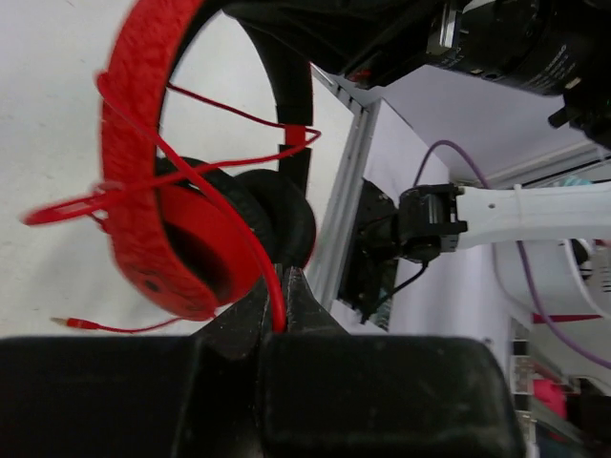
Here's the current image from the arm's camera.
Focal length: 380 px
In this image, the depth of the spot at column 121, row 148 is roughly 148 millimetres.
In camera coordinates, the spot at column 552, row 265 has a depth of 721 millimetres.
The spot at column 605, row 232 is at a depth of 401 millimetres.
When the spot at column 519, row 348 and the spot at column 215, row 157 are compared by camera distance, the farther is the spot at column 519, row 348.
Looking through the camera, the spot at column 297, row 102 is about 270 millimetres away.
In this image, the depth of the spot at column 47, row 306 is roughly 293 millimetres.
